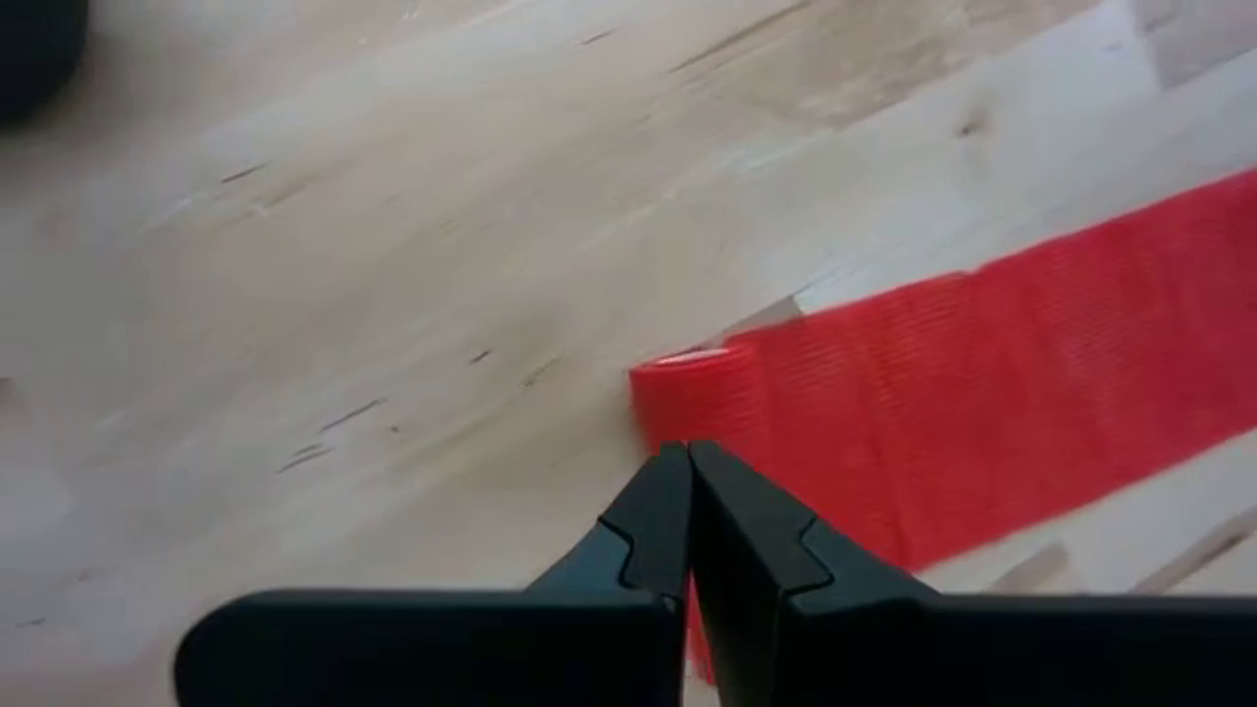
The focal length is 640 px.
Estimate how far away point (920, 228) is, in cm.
23.4
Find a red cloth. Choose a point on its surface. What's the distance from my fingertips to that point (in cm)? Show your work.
Where the fingertips would meet: at (692, 470), depth ≈ 11.0 cm
Red cloth: at (967, 401), depth ≈ 23.6 cm
Ahead = object depth - fingertip depth = 23.6 - 11.0 = 12.6 cm
Right of the fingertips ≈ 11.4 cm
Down from the fingertips ≈ -0.3 cm
Distance = sqrt(ahead^2 + right^2 + down^2) = sqrt(12.6^2 + 11.4^2 + (-0.3)^2) = 17.0 cm
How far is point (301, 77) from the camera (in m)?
0.201
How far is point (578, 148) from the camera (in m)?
0.215
